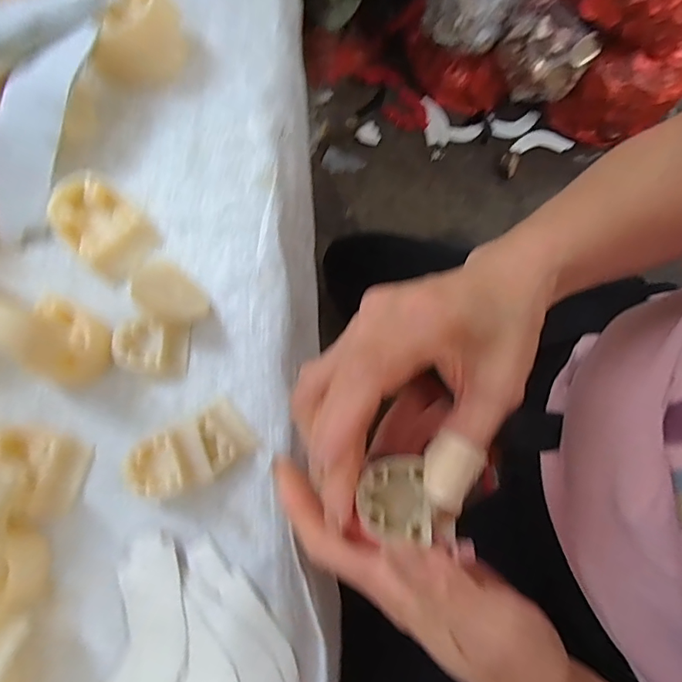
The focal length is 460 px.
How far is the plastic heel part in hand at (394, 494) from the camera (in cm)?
17.8
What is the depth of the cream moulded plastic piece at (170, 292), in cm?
27.2
